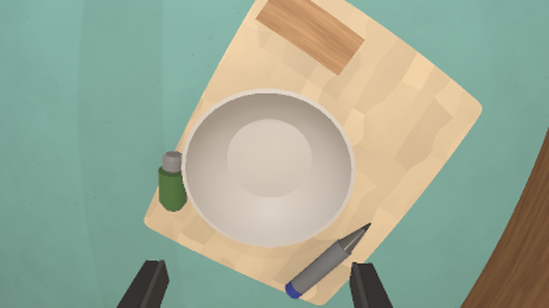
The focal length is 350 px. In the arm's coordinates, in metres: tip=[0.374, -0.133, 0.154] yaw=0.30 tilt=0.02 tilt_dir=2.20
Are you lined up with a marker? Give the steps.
Marker: at (325, 264)
Spot straight below the gripper: (270, 147)
Offset right in the image ≈ 0.048 m
Offset up in the image ≈ -0.106 m
Image right, in the arm's axes = (cos(yaw), sin(yaw)) = (cos(0.30), sin(0.30)) = (0.955, 0.296)
Image up, in the arm's axes = (-sin(yaw), cos(yaw)) = (-0.296, 0.955)
Move = offset right * image right + offset up * image up = 0.048 * (0.955, 0.296) + (-0.106) * (-0.296, 0.955) = (0.077, -0.087) m
Target = tip + move = (0.374, -0.133) + (0.077, -0.087) = (0.451, -0.220) m
Length of the move = sqrt(0.077^2 + (-0.087)^2) = 0.116 m
Lined up (within 0.02 m)? 0.116 >= 0.02, so no
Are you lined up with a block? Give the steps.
Block: at (310, 28)
Spot straight below the gripper: (270, 147)
Offset right in the image ≈ 0.028 m
Offset up in the image ≈ 0.092 m
Image right, in the arm's axes = (cos(yaw), sin(yaw)) = (cos(0.30), sin(0.30)) = (0.955, 0.296)
Image up, in the arm's axes = (-sin(yaw), cos(yaw)) = (-0.296, 0.955)
Move = offset right * image right + offset up * image up = 0.028 * (0.955, 0.296) + 0.092 * (-0.296, 0.955) = (0.000, 0.096) m
Target = tip + move = (0.374, -0.133) + (0.000, 0.096) = (0.374, -0.037) m
Length of the move = sqrt(0.000^2 + 0.096^2) = 0.096 m
Lined up (within 0.02 m)? 0.096 >= 0.02, so no
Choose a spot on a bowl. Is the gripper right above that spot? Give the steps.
Bowl: at (268, 167)
Spot straight below the gripper: (270, 147)
Offset right in the image ≈ -0.001 m
Offset up in the image ≈ -0.017 m
Image right, in the arm's axes = (cos(yaw), sin(yaw)) = (cos(0.30), sin(0.30)) = (0.955, 0.296)
Image up, in the arm's axes = (-sin(yaw), cos(yaw)) = (-0.296, 0.955)
Move = offset right * image right + offset up * image up = -0.001 * (0.955, 0.296) + (-0.017) * (-0.296, 0.955) = (0.004, -0.017) m
Target = tip + move = (0.374, -0.133) + (0.004, -0.017) = (0.378, -0.150) m
Length of the move = sqrt(0.004^2 + (-0.017)^2) = 0.017 m
Lined up (within 0.02 m)? 0.017 < 0.02, so yes
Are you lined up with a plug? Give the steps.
Plug: at (172, 181)
Spot straight below the gripper: (270, 147)
Offset right in the image ≈ -0.075 m
Offset up in the image ≈ -0.020 m
Image right, in the arm's axes = (cos(yaw), sin(yaw)) = (cos(0.30), sin(0.30)) = (0.955, 0.296)
Image up, in the arm's axes = (-sin(yaw), cos(yaw)) = (-0.296, 0.955)
Move = offset right * image right + offset up * image up = -0.075 * (0.955, 0.296) + (-0.020) * (-0.296, 0.955) = (-0.066, -0.041) m
Target = tip + move = (0.374, -0.133) + (-0.066, -0.041) = (0.308, -0.174) m
Length of the move = sqrt((-0.066)^2 + (-0.041)^2) = 0.078 m
Lined up (within 0.02 m)? 0.078 >= 0.02, so no
